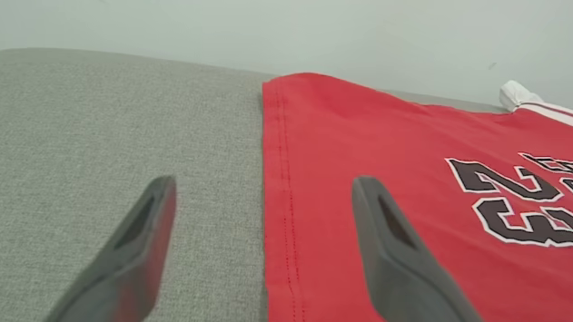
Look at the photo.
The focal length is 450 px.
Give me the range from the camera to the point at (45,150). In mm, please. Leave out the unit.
285

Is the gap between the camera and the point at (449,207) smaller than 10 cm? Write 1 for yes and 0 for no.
0

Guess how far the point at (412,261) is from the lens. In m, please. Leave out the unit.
0.081

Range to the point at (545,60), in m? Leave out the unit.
0.644

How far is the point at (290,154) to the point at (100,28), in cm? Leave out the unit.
41.4

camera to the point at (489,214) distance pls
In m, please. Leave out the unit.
0.295

